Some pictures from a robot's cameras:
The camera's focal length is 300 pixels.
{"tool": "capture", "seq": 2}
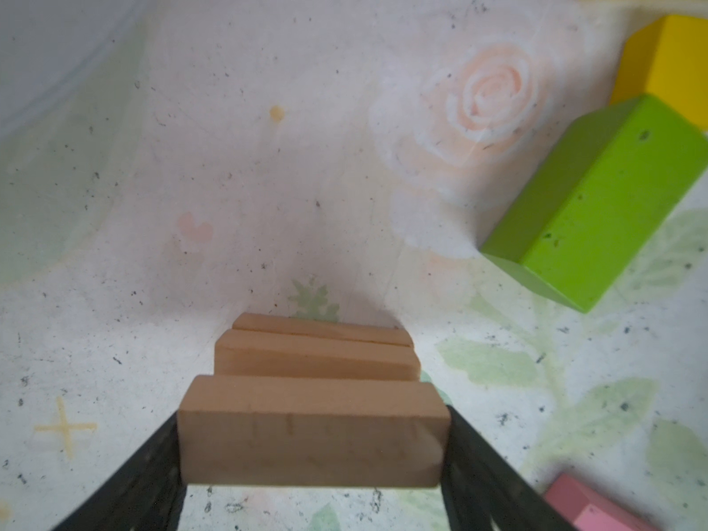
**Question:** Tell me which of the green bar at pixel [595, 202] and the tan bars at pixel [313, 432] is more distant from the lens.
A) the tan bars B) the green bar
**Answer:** B

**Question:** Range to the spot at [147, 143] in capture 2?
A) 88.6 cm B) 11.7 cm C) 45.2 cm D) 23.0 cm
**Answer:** B

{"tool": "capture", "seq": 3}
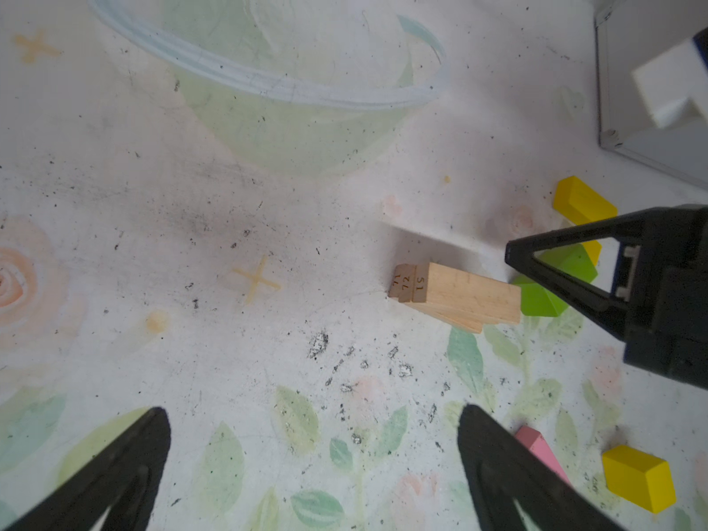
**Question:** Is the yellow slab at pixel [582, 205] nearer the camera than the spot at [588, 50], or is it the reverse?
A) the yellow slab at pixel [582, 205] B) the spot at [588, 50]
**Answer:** A

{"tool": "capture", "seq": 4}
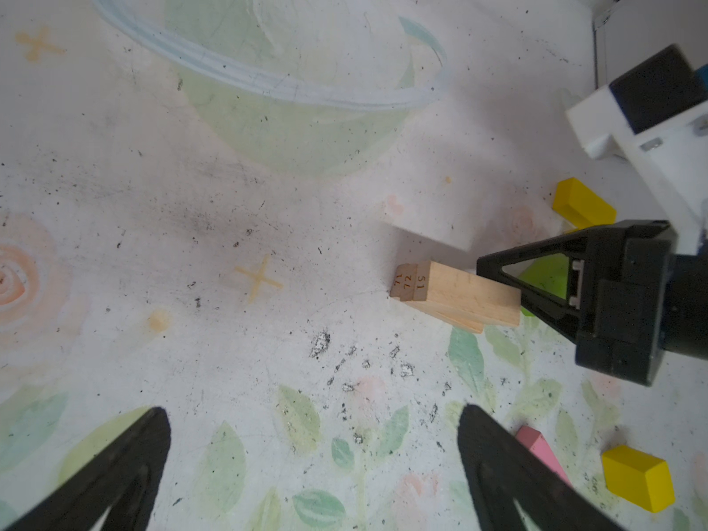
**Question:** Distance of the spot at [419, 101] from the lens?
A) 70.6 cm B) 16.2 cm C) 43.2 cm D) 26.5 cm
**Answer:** D

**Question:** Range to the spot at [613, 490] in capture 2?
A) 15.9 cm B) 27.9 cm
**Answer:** A

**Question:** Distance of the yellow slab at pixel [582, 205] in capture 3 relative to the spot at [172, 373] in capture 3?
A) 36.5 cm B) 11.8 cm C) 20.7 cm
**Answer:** A

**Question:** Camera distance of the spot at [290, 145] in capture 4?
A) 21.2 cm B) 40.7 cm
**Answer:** A

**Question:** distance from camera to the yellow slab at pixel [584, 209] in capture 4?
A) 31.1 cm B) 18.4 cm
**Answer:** A

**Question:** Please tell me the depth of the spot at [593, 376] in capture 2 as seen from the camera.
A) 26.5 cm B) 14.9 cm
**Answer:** B

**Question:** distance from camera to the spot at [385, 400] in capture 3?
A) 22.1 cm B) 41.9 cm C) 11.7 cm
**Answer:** A

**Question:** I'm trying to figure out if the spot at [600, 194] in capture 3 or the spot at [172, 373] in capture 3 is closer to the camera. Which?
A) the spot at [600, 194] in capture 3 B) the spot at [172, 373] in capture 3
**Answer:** B

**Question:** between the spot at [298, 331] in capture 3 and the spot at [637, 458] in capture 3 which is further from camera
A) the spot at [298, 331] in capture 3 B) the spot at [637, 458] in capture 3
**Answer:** B

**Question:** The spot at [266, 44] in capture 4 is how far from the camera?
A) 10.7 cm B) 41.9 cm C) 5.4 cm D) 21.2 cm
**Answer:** D

